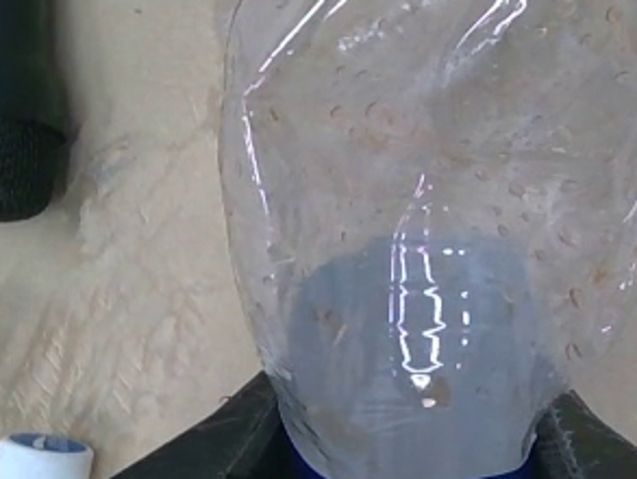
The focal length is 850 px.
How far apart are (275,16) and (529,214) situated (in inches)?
1.30

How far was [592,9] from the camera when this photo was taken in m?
0.08

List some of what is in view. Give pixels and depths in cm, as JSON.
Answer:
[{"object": "bottle", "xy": [451, 129], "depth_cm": 8.5}]

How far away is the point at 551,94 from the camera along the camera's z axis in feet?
0.28

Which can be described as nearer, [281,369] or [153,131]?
[281,369]

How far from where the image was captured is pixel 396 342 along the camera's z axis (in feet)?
0.29

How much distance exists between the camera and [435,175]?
8.6 cm

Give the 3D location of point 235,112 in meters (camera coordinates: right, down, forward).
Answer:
(-0.008, -0.013, 0.088)

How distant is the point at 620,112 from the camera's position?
0.09m

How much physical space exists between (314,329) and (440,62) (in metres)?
0.03

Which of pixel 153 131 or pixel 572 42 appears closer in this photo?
pixel 572 42

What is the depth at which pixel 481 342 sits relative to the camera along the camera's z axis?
89 mm

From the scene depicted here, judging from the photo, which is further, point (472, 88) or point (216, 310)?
point (216, 310)

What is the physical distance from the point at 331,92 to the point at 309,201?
0.036ft

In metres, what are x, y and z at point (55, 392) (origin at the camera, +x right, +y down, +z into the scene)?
(-0.094, 0.055, 0.328)

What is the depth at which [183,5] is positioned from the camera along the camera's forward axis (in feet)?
1.06

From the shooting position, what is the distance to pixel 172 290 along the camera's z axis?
1.033ft

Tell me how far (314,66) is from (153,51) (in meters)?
0.25
